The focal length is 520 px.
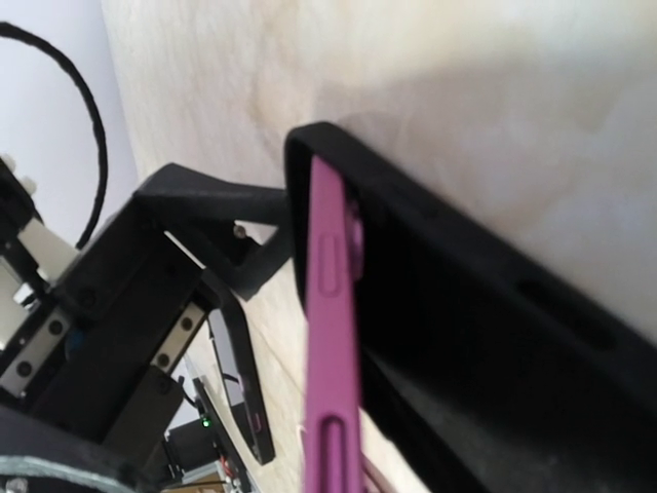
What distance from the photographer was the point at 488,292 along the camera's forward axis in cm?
9.4

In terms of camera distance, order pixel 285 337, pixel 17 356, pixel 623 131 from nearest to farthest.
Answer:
pixel 623 131, pixel 17 356, pixel 285 337

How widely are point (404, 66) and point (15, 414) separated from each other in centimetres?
13.9

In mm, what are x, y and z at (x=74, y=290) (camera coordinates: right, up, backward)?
(-92, -16, -181)

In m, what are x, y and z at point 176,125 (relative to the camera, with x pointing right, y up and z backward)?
(-0.102, 0.084, -0.351)

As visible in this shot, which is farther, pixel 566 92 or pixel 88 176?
pixel 88 176

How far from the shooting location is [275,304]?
0.254 m

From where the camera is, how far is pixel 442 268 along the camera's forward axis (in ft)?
0.349

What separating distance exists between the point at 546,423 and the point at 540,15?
0.236 ft

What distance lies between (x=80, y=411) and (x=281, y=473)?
24.3cm

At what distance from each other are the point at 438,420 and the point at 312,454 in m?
0.079

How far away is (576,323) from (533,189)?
0.95 inches

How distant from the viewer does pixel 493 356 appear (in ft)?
0.328

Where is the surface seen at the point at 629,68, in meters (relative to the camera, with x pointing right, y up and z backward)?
(0.042, 0.025, -0.064)

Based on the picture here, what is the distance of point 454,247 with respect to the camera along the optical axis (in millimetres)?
94

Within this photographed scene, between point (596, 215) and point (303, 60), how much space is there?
10.2 centimetres

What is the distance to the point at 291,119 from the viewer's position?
0.172 meters

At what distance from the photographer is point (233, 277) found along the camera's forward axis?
219 mm

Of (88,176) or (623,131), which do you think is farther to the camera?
(88,176)

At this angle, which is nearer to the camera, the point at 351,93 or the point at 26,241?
the point at 351,93

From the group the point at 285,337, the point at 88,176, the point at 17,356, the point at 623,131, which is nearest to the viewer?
the point at 623,131

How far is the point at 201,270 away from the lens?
0.754ft

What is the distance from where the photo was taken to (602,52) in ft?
0.220
